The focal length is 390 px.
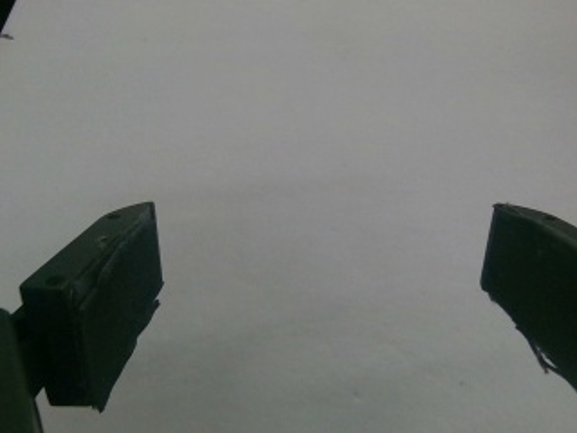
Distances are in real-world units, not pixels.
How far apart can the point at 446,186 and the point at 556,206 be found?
5.2 centimetres

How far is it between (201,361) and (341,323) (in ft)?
0.160

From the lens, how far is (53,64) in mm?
211

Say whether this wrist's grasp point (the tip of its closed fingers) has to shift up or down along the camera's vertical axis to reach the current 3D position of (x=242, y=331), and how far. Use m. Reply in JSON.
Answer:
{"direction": "down", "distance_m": 0.036}

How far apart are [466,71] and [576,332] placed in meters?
0.214

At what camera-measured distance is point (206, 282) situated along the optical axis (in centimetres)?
14.1

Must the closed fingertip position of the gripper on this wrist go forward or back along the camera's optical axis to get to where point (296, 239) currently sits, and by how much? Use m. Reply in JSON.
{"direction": "forward", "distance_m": 0.044}

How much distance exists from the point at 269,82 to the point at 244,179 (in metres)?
0.076

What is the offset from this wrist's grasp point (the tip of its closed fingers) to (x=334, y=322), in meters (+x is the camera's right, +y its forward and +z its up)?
(0.008, 0.025, -0.035)

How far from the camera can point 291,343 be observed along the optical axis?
130 millimetres

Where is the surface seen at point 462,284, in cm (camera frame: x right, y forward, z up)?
(6.7, 15.1, -2.6)

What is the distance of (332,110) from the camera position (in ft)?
0.684

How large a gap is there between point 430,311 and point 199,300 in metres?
0.083

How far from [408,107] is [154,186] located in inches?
5.57

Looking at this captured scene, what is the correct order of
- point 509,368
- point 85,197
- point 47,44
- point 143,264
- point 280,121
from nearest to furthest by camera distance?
point 143,264
point 509,368
point 85,197
point 280,121
point 47,44

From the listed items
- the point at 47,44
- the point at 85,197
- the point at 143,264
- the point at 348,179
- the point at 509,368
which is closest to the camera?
the point at 143,264

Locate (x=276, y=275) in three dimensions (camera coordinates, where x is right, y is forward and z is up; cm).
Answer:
(-0.4, 14.5, -2.2)

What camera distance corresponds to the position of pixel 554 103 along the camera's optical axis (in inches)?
9.23

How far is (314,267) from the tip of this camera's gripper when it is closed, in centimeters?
4.1

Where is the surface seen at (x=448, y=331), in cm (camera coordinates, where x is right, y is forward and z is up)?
(5.6, 13.9, -4.0)

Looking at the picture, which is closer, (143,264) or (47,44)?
(143,264)

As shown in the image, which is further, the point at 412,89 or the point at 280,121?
the point at 412,89

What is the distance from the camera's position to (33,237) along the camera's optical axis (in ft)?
0.475

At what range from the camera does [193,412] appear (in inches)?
4.48

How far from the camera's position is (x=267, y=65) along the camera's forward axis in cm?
22.9

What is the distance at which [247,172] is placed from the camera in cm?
17.6

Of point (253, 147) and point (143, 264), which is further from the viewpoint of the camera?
point (253, 147)
